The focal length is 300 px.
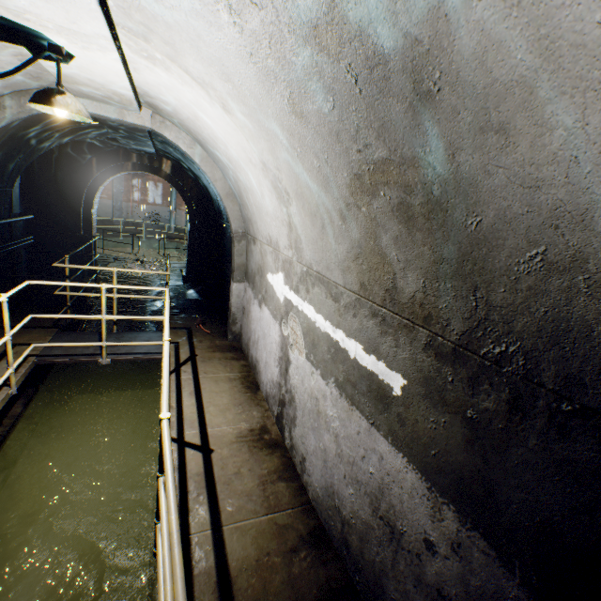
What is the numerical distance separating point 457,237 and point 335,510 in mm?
2555

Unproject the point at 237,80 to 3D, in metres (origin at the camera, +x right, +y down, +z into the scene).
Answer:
(-0.43, -1.50, 2.05)

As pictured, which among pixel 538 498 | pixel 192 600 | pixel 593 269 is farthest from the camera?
pixel 192 600

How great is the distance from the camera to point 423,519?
6.03 ft

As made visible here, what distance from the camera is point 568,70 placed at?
746 millimetres

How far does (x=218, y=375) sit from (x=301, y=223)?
10.5 ft

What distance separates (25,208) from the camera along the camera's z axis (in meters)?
8.04

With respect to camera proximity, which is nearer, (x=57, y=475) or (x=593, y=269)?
(x=593, y=269)

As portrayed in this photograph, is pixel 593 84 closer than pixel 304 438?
Yes

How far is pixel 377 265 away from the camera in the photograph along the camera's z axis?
1.95m

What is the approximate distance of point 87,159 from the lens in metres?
9.53

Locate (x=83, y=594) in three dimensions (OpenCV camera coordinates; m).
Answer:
(-2.04, 2.77, 2.83)

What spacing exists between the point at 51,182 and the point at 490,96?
12.1m

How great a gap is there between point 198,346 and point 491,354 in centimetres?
530

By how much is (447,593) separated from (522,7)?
2583 mm

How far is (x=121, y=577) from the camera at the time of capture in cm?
300

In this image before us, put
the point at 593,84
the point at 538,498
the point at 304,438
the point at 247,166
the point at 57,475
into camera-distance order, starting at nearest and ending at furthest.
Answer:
the point at 593,84 → the point at 538,498 → the point at 304,438 → the point at 247,166 → the point at 57,475

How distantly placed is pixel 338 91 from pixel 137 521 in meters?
4.65

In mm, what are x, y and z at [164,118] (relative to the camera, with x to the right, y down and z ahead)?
(-2085, -2792, 4617)

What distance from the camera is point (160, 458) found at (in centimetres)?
218

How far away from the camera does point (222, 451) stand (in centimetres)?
347

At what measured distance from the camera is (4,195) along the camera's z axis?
628 cm

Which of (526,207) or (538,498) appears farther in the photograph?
(538,498)
